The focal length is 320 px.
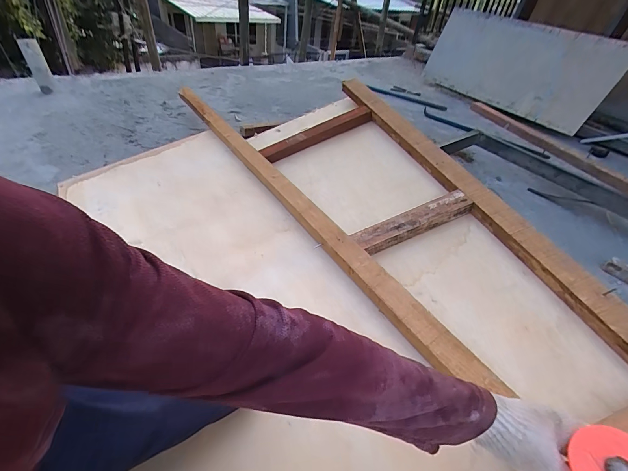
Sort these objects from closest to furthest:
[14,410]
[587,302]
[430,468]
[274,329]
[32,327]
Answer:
[32,327], [14,410], [274,329], [430,468], [587,302]

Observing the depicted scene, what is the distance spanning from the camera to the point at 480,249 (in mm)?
733

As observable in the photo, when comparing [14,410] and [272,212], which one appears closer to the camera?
[14,410]

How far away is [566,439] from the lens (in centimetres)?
31.9

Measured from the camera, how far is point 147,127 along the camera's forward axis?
1.397m

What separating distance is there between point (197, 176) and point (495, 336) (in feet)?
3.100

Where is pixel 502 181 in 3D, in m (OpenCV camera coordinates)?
(0.818, -0.233, 1.366)

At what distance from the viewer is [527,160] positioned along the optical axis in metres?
1.297

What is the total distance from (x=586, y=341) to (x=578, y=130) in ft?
5.675

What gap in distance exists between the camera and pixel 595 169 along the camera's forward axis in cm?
119.0

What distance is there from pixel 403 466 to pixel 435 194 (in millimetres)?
641

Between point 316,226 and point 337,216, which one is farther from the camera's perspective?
point 337,216

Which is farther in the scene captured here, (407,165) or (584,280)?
(407,165)

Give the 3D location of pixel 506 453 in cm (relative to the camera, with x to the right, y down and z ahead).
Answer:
(19.7, 22.3, 32.2)

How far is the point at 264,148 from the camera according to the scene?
3.699ft

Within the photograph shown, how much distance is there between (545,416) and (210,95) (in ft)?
6.512

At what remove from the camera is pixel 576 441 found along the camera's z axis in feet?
1.020

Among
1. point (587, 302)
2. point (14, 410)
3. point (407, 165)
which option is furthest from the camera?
point (407, 165)

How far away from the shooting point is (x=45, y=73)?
1624mm

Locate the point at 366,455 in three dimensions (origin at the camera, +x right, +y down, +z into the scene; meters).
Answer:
(0.080, 0.334, 0.480)

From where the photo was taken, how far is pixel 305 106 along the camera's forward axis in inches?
72.91

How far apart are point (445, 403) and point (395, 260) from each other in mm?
463

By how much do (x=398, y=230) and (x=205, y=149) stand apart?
775 millimetres
